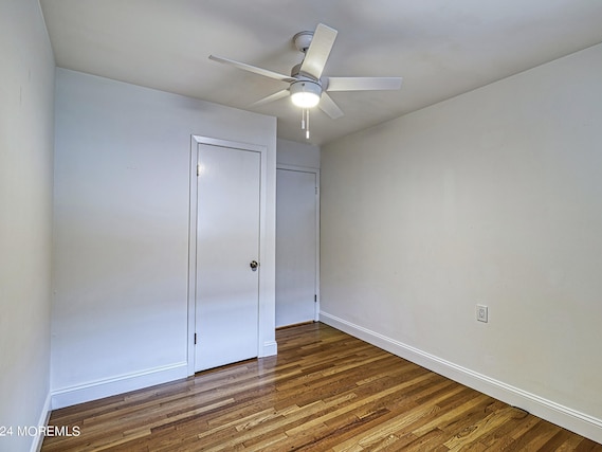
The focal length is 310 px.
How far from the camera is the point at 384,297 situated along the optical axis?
3.35 meters

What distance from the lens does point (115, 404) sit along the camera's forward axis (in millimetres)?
2358

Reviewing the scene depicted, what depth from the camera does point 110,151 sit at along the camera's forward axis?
2484 millimetres

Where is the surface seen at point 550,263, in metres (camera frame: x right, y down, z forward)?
(1.71, 0.25, 2.06)

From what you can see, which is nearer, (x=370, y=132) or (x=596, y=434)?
(x=596, y=434)

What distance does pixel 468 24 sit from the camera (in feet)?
5.60

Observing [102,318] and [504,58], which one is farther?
[102,318]

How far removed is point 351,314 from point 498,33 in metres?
3.06

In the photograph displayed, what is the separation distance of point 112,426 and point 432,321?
260 centimetres

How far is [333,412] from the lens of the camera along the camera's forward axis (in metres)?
2.21

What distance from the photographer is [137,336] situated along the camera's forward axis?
2.58 metres

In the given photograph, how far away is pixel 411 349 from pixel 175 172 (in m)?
2.76

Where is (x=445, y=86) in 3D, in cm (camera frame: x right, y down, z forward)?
(116, -112, 245)

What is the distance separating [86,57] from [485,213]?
3136 mm

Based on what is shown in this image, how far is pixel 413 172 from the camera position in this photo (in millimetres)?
3037

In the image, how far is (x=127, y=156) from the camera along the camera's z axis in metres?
2.54

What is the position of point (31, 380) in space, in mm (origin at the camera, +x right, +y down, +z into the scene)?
(-1412, 811, 1697)

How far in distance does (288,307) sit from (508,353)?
2548 mm

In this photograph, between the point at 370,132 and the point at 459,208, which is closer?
the point at 459,208

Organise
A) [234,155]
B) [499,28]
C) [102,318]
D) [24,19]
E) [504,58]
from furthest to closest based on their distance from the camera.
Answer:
[234,155] > [102,318] > [504,58] > [499,28] > [24,19]

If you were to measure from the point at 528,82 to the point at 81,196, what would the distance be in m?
3.37

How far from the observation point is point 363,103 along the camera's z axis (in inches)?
111

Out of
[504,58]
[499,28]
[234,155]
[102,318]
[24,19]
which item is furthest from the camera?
[234,155]
